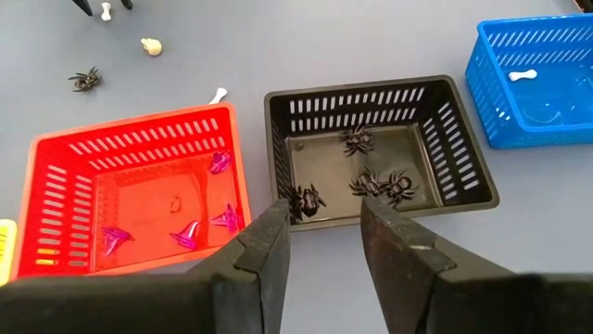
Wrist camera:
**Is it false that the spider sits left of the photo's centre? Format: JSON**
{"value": "no"}

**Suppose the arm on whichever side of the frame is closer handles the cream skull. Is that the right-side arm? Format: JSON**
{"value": "no"}

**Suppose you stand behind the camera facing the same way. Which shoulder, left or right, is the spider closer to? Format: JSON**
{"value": "left"}

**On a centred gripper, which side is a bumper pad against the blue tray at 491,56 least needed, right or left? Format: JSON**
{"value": "left"}

